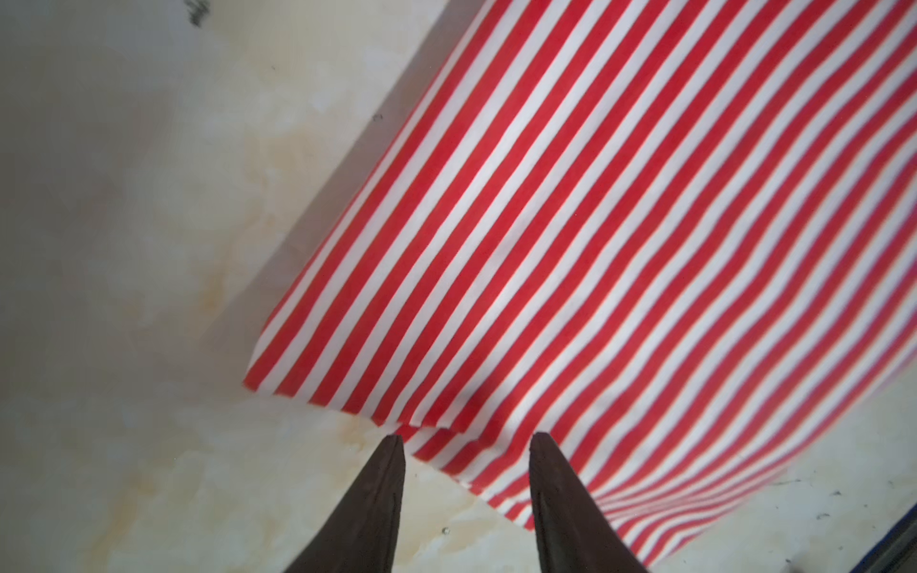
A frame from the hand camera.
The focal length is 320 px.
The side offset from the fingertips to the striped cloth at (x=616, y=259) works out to 5.4 cm to the right.
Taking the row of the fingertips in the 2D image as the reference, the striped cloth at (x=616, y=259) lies above it.
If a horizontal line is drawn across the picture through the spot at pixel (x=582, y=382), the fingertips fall below it.
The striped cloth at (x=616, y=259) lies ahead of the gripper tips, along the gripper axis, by 3.8 cm.
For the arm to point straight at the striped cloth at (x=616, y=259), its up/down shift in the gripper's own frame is 4.4 cm up.
